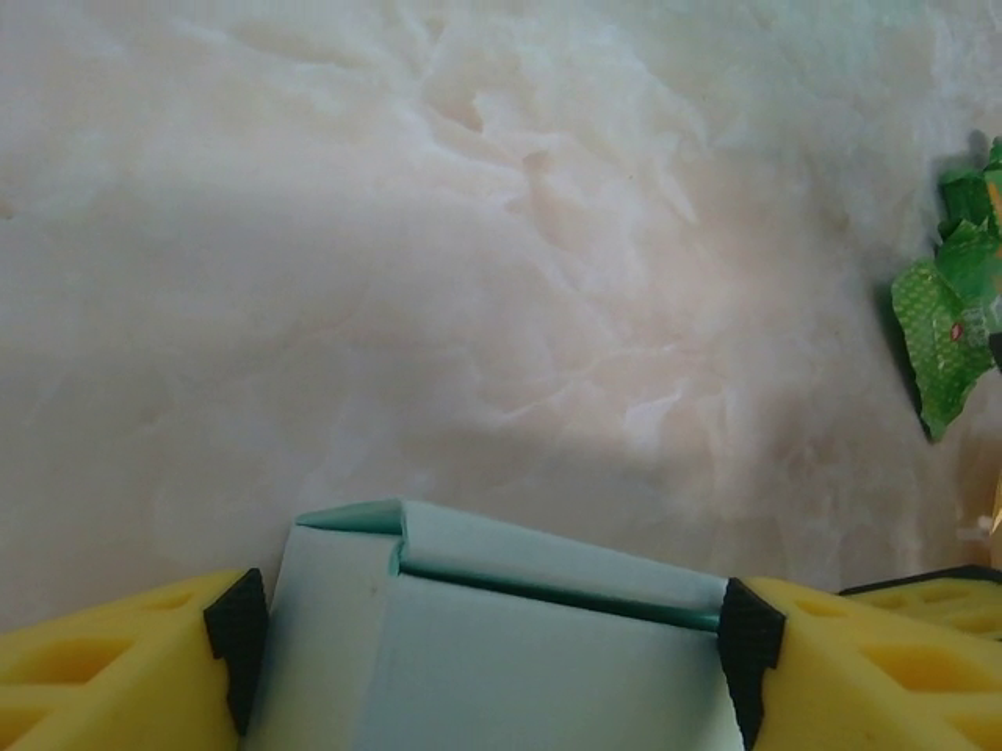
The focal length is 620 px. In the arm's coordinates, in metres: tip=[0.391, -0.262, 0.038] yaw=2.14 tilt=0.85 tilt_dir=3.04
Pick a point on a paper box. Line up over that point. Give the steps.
Paper box: at (436, 629)
Where the gripper would land: (495, 605)
Offset right in the picture: about -0.020 m
Offset up in the picture: about 0.001 m
Picture right, in the arm's axes = (cos(yaw), sin(yaw)) = (cos(2.14), sin(2.14)) = (-0.539, 0.842)
Picture up, in the arm's axes = (-sin(yaw), cos(yaw)) = (-0.842, -0.539)
Move = offset right * picture right + offset up * picture up = -0.020 * (-0.539, 0.842) + 0.001 * (-0.842, -0.539) = (0.010, -0.017) m
Target = tip + move = (0.391, -0.262) + (0.010, -0.017) = (0.401, -0.279) m
Length of the move = sqrt(0.010^2 + (-0.017)^2) = 0.01972 m
Lined up to begin with (within 0.02 m)? 0.01972 < 0.02, so yes
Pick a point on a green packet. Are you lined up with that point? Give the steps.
Green packet: at (947, 298)
Where the gripper would land: (495, 605)
Offset right in the picture: about 0.198 m
Offset up in the picture: about 0.087 m
Picture right, in the arm's axes = (cos(yaw), sin(yaw)) = (cos(2.14), sin(2.14)) = (-0.539, 0.842)
Picture up, in the arm's axes = (-sin(yaw), cos(yaw)) = (-0.842, -0.539)
Move = offset right * picture right + offset up * picture up = 0.198 * (-0.539, 0.842) + 0.087 * (-0.842, -0.539) = (-0.180, 0.120) m
Target = tip + move = (0.391, -0.262) + (-0.180, 0.120) = (0.211, -0.142) m
Length of the move = sqrt((-0.180)^2 + 0.120^2) = 0.216 m
Lined up (within 0.02 m)? 0.216 >= 0.02, so no
